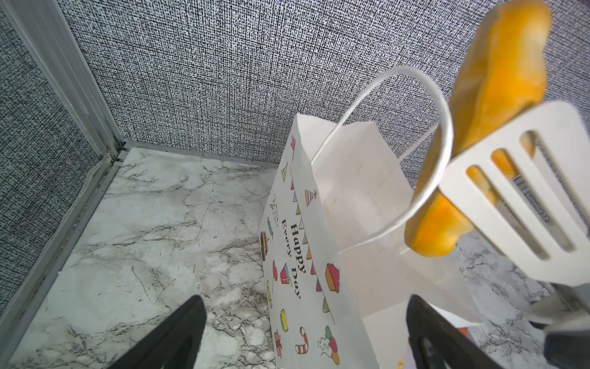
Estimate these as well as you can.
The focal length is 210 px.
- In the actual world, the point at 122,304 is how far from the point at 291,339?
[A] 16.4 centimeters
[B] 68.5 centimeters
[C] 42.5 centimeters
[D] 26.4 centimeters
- D
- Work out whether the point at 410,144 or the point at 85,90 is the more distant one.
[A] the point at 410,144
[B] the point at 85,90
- A
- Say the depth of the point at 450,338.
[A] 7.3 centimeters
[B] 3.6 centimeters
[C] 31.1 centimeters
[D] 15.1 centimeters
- A
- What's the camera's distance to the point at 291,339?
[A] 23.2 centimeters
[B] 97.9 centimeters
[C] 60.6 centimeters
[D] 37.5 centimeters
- A
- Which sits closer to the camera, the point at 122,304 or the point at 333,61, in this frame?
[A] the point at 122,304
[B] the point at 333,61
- A
